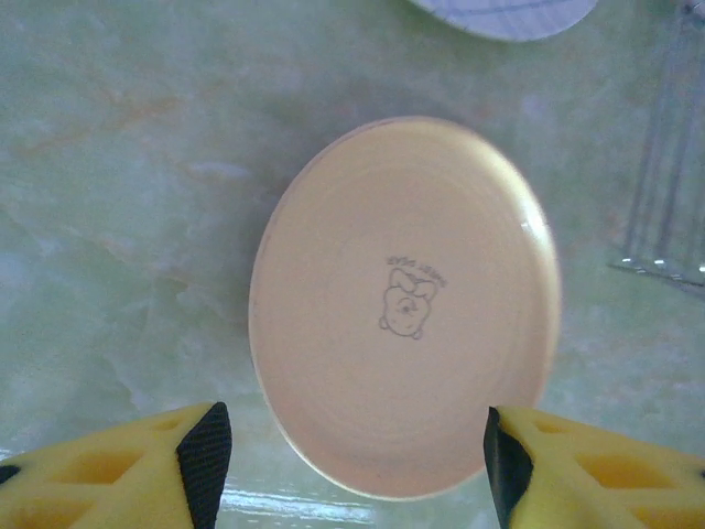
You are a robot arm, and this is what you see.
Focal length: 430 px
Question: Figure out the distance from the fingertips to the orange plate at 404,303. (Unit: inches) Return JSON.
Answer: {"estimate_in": 7}

